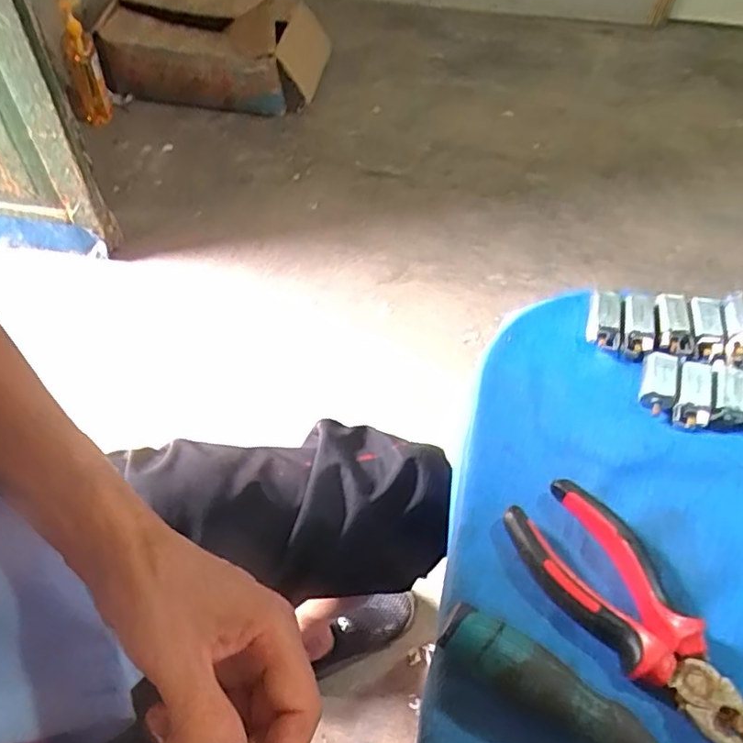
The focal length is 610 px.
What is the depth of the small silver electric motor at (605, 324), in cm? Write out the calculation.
Opposite edges: (608, 291), (605, 350)
True size ~ 4.0 cm
Size in the image = sqrt((608 - 605)**2 + (350 - 291)**2) = 59 px
Distance = focal length * true size / size in the image = 610 * 4.0 / 59 = 41.4 cm
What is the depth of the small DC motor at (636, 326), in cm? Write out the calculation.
Opposite edges: (641, 293), (637, 359)
True size ~ 4.3 cm
Size in the image = sqrt((641 - 637)**2 + (359 - 293)**2) = 66 px
Distance = focal length * true size / size in the image = 610 * 4.3 / 66 = 39.7 cm
